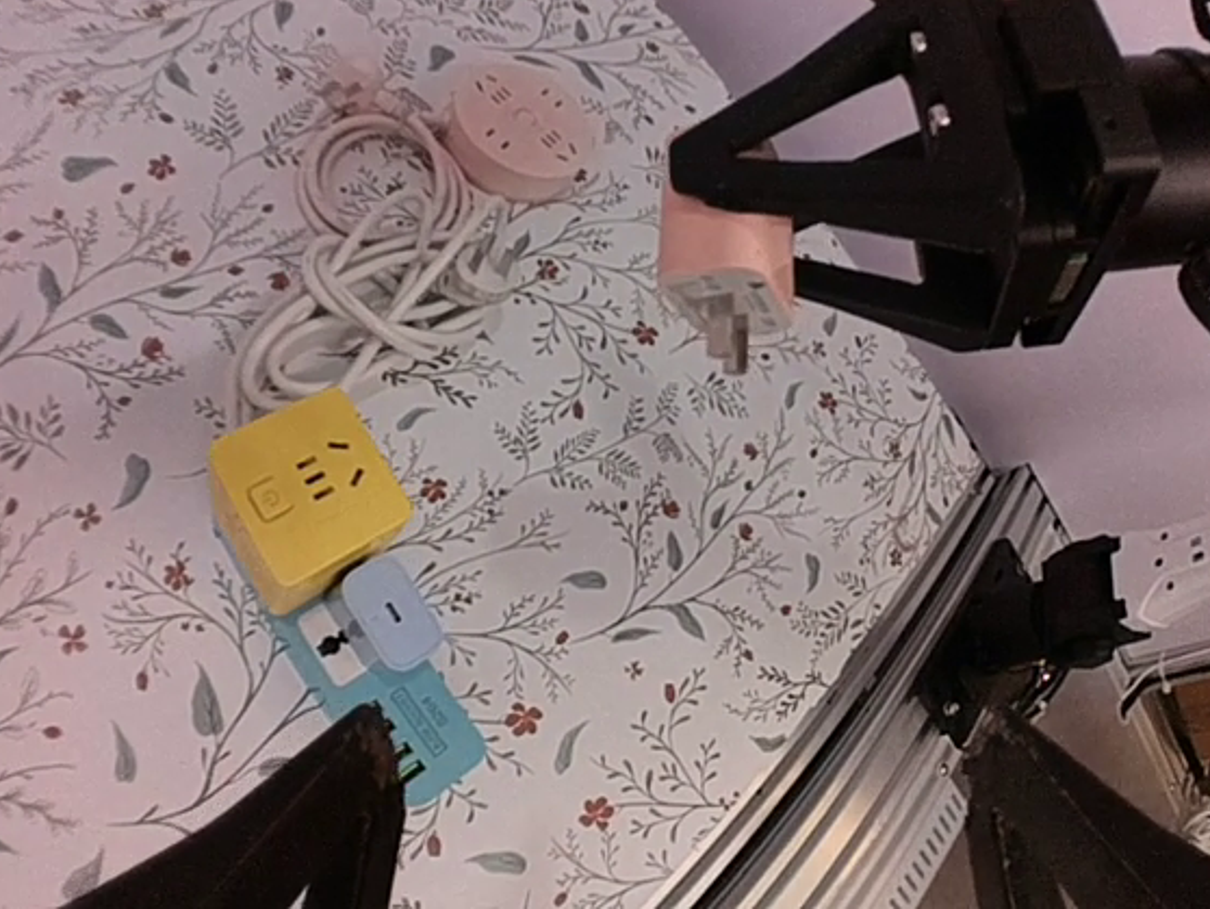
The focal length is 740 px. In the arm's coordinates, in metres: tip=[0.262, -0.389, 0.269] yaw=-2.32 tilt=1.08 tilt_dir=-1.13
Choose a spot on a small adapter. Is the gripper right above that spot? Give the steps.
Small adapter: at (389, 617)
Where the gripper would land: (346, 737)
Offset right in the picture ~ -0.002 m
Offset up in the picture ~ 0.047 m
Picture right, in the arm's axes = (cos(yaw), sin(yaw)) = (cos(-2.32), sin(-2.32)) = (-0.681, -0.732)
Picture up, in the arm's axes = (-sin(yaw), cos(yaw)) = (0.732, -0.681)
Move = offset right * picture right + offset up * picture up = -0.002 * (-0.681, -0.732) + 0.047 * (0.732, -0.681) = (0.036, -0.031) m
New position = tip + move = (0.262, -0.389) + (0.036, -0.031) = (0.298, -0.420) m
Distance to move = sqrt(0.036**2 + (-0.031)**2) = 0.048 m
Lined up (within 0.02 m)? 0.048 >= 0.02, so no
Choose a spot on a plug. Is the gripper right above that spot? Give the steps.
Plug: at (725, 257)
Where the gripper would land: (346, 737)
Offset right in the picture ~ 0.021 m
Offset up in the picture ~ 0.107 m
Picture right, in the arm's axes = (cos(yaw), sin(yaw)) = (cos(-2.32), sin(-2.32)) = (-0.681, -0.732)
Picture up, in the arm's axes = (-sin(yaw), cos(yaw)) = (0.732, -0.681)
Move = offset right * picture right + offset up * picture up = 0.021 * (-0.681, -0.732) + 0.107 * (0.732, -0.681) = (0.064, -0.088) m
New position = tip + move = (0.262, -0.389) + (0.064, -0.088) = (0.326, -0.477) m
Distance to move = sqrt(0.064**2 + (-0.088)**2) = 0.109 m
Lined up (within 0.02 m)? 0.109 >= 0.02, so no
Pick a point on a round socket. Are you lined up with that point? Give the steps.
Round socket: at (517, 126)
Where the gripper would land: (346, 737)
Offset right in the picture ~ 0.025 m
Offset up in the picture ~ 0.363 m
Picture right, in the arm's axes = (cos(yaw), sin(yaw)) = (cos(-2.32), sin(-2.32)) = (-0.681, -0.732)
Picture up, in the arm's axes = (-sin(yaw), cos(yaw)) = (0.732, -0.681)
Move = offset right * picture right + offset up * picture up = 0.025 * (-0.681, -0.732) + 0.363 * (0.732, -0.681) = (0.249, -0.266) m
New position = tip + move = (0.262, -0.389) + (0.249, -0.266) = (0.511, -0.655) m
Distance to move = sqrt(0.249**2 + (-0.266)**2) = 0.364 m
Lined up (within 0.02 m)? 0.364 >= 0.02, so no
